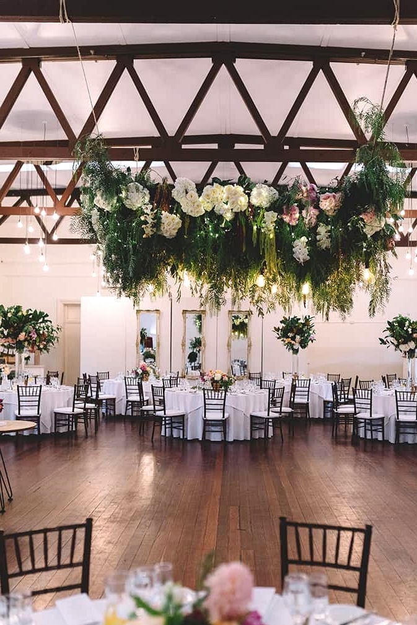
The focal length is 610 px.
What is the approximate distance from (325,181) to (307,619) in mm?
13454

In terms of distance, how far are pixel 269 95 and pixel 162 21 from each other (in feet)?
19.3

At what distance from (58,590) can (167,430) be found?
838 centimetres

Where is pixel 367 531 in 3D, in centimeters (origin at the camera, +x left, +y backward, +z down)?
(-71, -273, 97)

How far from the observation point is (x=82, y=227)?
2965 mm

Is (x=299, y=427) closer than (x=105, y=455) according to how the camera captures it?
No

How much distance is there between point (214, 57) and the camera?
8.33 metres

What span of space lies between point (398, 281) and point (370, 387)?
214 inches

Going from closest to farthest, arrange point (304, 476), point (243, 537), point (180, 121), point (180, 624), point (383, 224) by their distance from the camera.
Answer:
1. point (180, 624)
2. point (383, 224)
3. point (243, 537)
4. point (304, 476)
5. point (180, 121)

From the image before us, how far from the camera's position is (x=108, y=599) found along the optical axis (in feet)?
5.87

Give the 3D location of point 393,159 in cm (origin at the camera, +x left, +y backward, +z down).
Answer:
(-83, -277, -69)

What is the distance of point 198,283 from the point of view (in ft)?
9.87

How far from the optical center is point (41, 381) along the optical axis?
1323 cm

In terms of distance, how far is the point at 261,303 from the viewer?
3.16 m

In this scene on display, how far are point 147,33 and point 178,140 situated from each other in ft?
4.62

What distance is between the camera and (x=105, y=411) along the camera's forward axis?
45.6ft

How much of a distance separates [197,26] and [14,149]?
2970mm

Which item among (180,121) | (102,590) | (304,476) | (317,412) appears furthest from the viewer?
(317,412)

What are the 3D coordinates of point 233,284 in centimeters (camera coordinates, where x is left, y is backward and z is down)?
(-12, -290, -13)

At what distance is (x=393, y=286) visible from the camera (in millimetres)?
17344

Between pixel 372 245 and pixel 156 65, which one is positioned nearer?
pixel 372 245

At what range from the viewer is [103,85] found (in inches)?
363

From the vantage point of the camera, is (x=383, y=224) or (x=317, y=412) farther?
(x=317, y=412)
